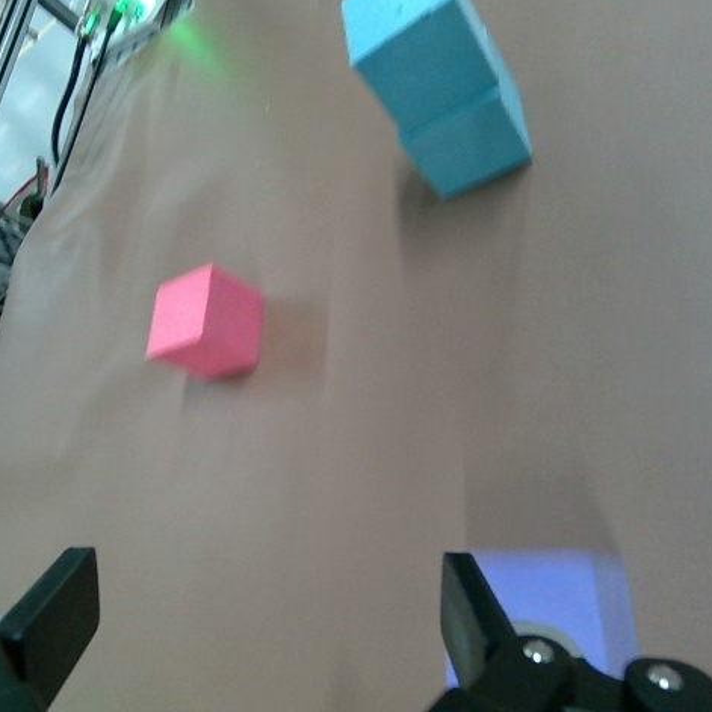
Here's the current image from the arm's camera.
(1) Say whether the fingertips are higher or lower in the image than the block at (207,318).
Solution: The fingertips are lower in the image.
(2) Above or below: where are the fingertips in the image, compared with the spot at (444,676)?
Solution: The fingertips appear above the spot at (444,676) in the image.
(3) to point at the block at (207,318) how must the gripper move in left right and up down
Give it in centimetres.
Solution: Shift it 5.9 centimetres left and 5.5 centimetres up.
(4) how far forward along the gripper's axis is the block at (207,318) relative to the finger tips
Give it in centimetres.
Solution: 24.3 centimetres from the fingertips.
